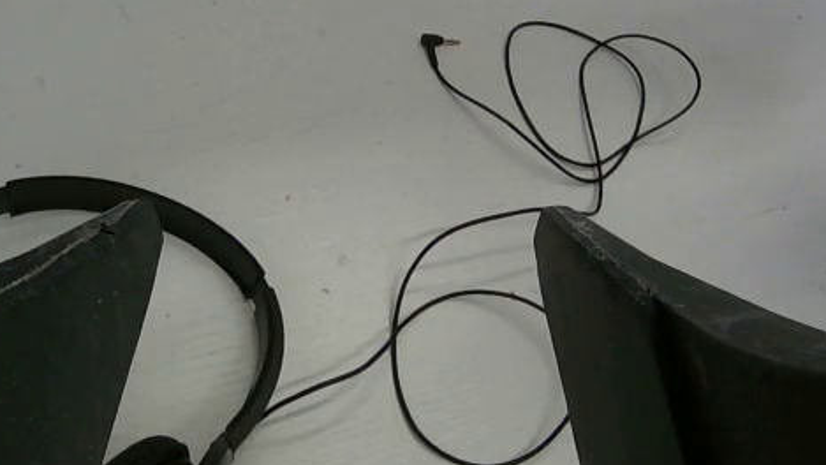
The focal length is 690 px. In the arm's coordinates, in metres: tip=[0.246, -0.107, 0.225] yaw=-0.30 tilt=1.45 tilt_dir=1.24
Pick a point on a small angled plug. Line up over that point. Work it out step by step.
Small angled plug: pixel (434, 41)
Spot straight below the gripper: (242, 405)
Error right in the image ≈ 0.101 m
Error up in the image ≈ 0.238 m
Image right, in the arm's axes = (cos(yaw), sin(yaw)) = (cos(-0.30), sin(-0.30)) = (0.955, -0.296)
Image up, in the arm's axes = (-sin(yaw), cos(yaw)) = (0.296, 0.955)
Move = error right × image right + error up × image up = 0.101 × (0.955, -0.296) + 0.238 × (0.296, 0.955) = (0.167, 0.197) m
New position = tip + move = (0.246, -0.107) + (0.167, 0.197) = (0.413, 0.090) m
Distance to move = √(0.167² + 0.197²) = 0.258 m
Lined up already (within 0.02 m)? 0.258 ≥ 0.02, so no
